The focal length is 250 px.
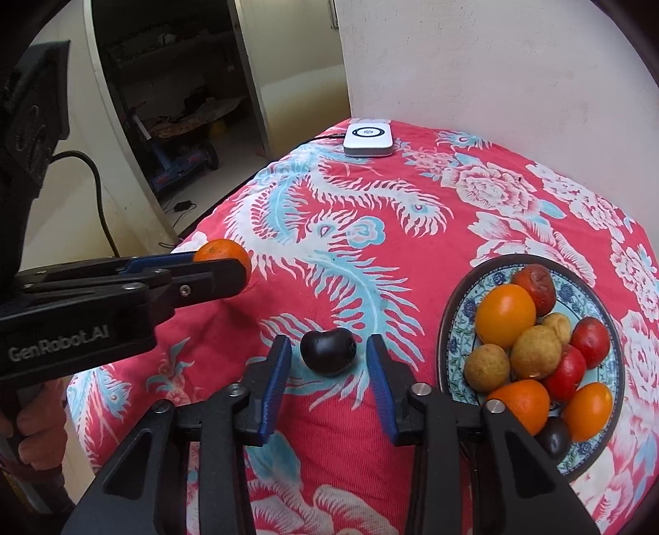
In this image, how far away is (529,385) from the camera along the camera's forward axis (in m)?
0.073

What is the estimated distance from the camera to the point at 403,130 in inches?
12.47

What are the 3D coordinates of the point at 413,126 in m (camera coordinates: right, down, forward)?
(0.125, -0.227, 0.320)

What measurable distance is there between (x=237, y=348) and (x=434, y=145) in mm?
324

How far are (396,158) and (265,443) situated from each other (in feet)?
0.957

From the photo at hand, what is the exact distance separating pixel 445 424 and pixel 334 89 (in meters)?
1.940

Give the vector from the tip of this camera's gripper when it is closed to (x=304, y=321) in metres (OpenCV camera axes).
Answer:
(-0.016, -0.010, 0.021)

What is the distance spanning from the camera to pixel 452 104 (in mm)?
269

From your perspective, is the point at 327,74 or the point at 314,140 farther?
the point at 327,74

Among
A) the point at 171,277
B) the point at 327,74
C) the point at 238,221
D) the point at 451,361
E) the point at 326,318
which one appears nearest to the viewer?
the point at 171,277

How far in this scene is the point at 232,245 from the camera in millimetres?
132

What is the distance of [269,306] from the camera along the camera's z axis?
160mm

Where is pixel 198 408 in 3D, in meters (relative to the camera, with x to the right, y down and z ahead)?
(-0.046, 0.046, 0.071)

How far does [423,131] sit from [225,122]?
269.2cm

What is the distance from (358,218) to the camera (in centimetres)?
20.4

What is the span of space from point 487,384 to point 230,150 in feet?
7.055

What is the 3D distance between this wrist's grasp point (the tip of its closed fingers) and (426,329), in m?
0.054

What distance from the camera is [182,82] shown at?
76.64 inches

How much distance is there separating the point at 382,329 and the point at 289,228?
0.380 ft

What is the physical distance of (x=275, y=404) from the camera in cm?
8.1

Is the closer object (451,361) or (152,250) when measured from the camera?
(451,361)

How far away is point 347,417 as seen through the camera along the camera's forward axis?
11.2 cm

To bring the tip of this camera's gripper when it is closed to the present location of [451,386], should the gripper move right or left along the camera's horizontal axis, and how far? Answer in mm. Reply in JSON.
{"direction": "right", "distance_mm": 56}

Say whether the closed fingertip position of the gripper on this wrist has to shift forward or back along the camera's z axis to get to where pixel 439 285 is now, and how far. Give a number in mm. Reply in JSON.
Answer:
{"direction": "forward", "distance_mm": 23}

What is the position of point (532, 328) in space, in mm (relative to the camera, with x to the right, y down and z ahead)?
(92, 23, 87)

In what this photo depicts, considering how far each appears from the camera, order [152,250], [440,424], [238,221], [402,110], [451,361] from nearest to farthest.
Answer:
[440,424]
[451,361]
[238,221]
[402,110]
[152,250]

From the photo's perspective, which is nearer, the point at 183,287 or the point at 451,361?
the point at 183,287
